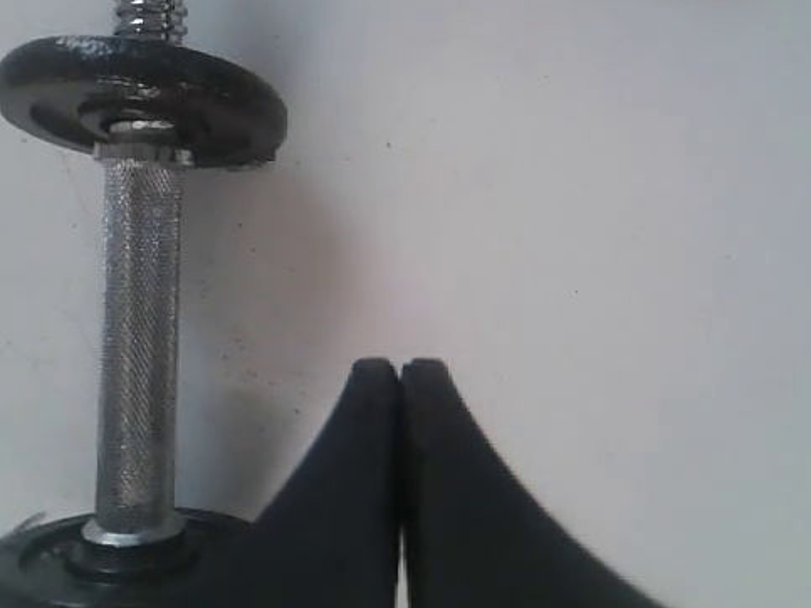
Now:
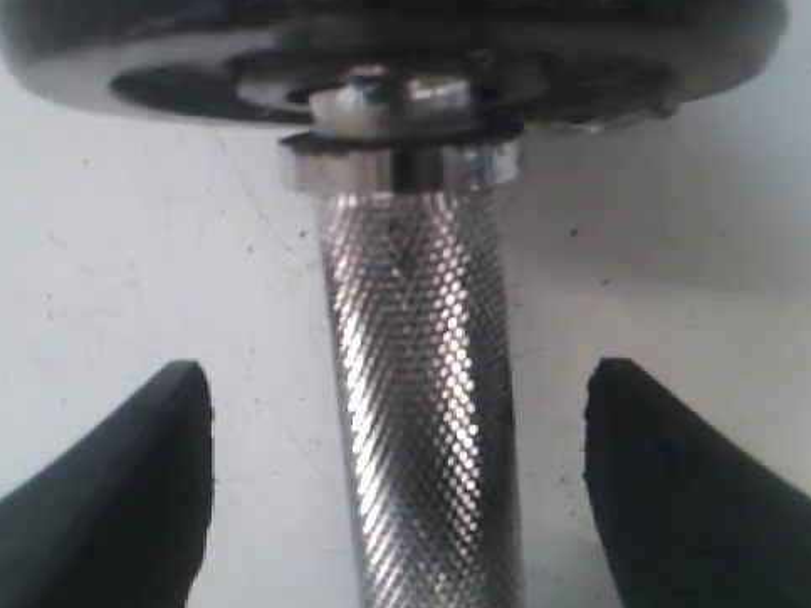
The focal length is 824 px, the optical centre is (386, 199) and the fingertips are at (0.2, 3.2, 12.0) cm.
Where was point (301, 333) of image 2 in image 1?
[93, 270]
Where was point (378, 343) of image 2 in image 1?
[123, 230]
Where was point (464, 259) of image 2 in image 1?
[162, 194]
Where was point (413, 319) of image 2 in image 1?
[139, 219]
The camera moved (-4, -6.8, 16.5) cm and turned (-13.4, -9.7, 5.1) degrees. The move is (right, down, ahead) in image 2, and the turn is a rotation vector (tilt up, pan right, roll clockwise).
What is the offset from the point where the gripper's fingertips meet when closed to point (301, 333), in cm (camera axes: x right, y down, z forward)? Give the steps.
Match in image 1: (93, 270)
Lens distortion: small
Without the rotation = (93, 270) rotated by (13.4, 9.7, -5.1) degrees = (241, 96)
Shift in y = 96 - 333 = -237 px
Pixels from centre = 96 - 199 = -103 px
Depth = (focal length * move down - pixels from centre * move ahead) / shift = (824 * (-6.8) - (-103) * 16.5) / (-237) = (-5603.2 - (-1699.5)) / (-237) = -3903.7 / (-237) = 16.5 cm
Right of the camera = (x - centre x) * depth / focal length = (301 - 386) * 16.5 / 824 = -1.7 cm
Down from the camera = (y - centre y) * depth / focal length = (333 - 199) * 16.5 / 824 = 2.7 cm
Offset = (right, down, depth) - fingertips = (-1.7, 2.7, 16.5) - (0.2, 3.2, 12.0) = (-1.9, -0.5, 4.5) cm
Between the fingers? no
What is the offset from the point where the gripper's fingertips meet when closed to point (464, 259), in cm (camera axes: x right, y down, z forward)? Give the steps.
Match in image 1: (162, 194)
Lens distortion: small
Without the rotation = (162, 194) rotated by (13.4, 9.7, -5.1) degrees = (295, 14)
Shift in y = 14 - 259 = -245 px
Pixels from centre = 14 - 199 = -185 px
Depth = (focal length * move down - pixels from centre * move ahead) / shift = (824 * (-6.8) - (-185) * 16.5) / (-245) = (-5603.2 - (-3052.5)) / (-245) = -2550.7 / (-245) = 10.4 cm
Right of the camera = (x - centre x) * depth / focal length = (464 - 386) * 10.4 / 824 = 1.0 cm
Down from the camera = (y - centre y) * depth / focal length = (259 - 199) * 10.4 / 824 = 0.8 cm
Offset = (right, down, depth) - fingertips = (1.0, 0.8, 10.4) - (0.2, 3.2, 12.0) = (0.8, -2.4, -1.6) cm
Between the fingers? no
